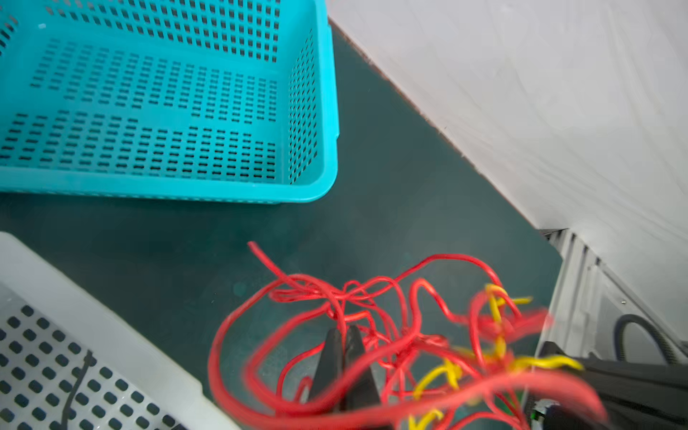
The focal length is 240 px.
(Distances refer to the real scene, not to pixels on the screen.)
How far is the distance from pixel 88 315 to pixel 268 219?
0.17 m

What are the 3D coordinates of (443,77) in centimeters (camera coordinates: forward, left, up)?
(43.0, -18.4, 21.8)

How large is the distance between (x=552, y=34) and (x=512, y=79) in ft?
0.20

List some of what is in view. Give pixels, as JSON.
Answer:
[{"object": "red cable", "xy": [297, 287]}]

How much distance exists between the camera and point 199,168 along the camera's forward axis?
0.28 m

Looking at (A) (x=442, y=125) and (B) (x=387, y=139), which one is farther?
(A) (x=442, y=125)

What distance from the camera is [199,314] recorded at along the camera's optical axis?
0.23 meters

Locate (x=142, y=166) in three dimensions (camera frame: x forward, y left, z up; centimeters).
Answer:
(26.4, 21.7, 4.2)

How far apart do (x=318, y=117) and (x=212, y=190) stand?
0.12 meters

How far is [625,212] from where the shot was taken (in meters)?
0.37

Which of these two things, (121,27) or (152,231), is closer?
(152,231)

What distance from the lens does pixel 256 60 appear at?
340 mm

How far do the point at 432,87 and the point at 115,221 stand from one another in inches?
19.79

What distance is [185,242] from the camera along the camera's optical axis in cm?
25.2

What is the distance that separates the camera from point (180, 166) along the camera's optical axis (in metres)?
0.27

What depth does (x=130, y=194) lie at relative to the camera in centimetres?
16.0

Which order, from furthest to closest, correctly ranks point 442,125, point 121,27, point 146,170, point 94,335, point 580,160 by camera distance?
point 442,125, point 580,160, point 121,27, point 146,170, point 94,335

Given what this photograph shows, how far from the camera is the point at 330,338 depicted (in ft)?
0.28
